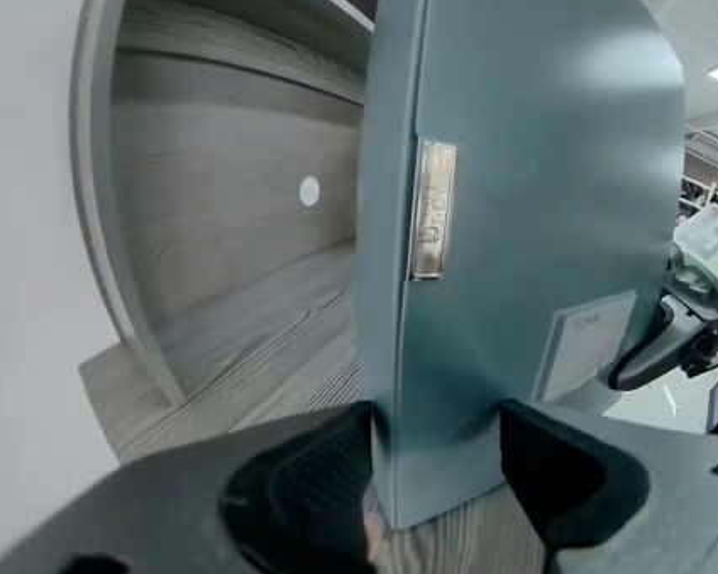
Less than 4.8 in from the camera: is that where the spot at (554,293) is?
Yep.
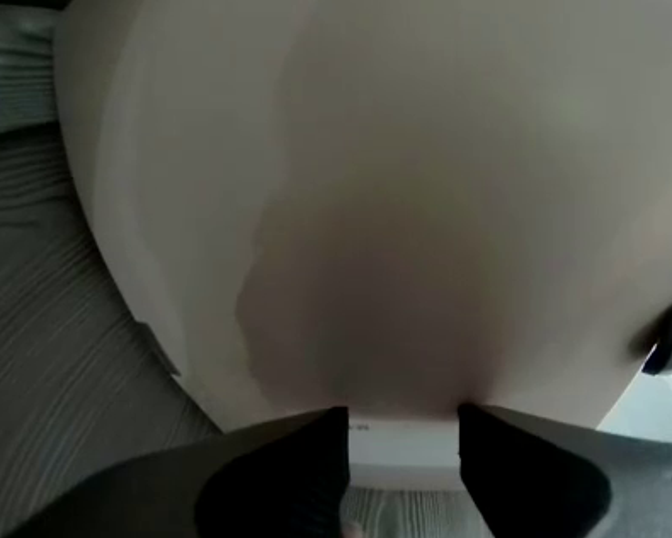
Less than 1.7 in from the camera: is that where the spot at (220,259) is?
Nope.
